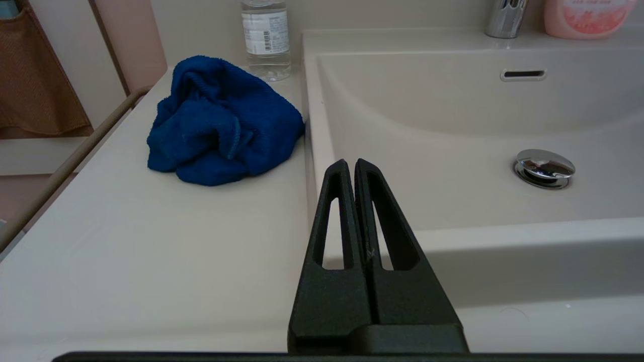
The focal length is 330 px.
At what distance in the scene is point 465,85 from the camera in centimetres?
46.6

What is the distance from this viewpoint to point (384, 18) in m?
0.531

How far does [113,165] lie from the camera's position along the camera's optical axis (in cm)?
32.9

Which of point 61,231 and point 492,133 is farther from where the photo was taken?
point 492,133

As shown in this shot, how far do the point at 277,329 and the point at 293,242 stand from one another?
0.229 feet

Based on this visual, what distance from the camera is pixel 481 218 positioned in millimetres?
358

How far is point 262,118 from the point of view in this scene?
30.1 centimetres

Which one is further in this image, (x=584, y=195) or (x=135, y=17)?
(x=135, y=17)

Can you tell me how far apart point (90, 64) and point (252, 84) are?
0.411 metres

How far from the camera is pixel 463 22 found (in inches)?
21.28

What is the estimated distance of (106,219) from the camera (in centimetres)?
27.0

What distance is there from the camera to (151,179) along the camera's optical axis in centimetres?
31.1

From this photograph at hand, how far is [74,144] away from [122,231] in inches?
20.03

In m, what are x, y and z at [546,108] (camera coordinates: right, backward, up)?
(0.334, -0.485, 0.115)

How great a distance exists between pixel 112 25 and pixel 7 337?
0.499m

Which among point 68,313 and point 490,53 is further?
point 490,53

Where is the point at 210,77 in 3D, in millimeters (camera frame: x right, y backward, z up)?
(-104, -300, 100)

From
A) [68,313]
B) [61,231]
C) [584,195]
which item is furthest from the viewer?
[584,195]

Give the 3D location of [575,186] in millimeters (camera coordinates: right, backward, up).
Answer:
(323, -414, -2)

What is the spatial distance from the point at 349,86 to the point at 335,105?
0.142 ft

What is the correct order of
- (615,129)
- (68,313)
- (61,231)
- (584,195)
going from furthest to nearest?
(615,129)
(584,195)
(61,231)
(68,313)

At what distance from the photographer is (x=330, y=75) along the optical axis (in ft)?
1.456

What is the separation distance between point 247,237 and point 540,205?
13.54 inches
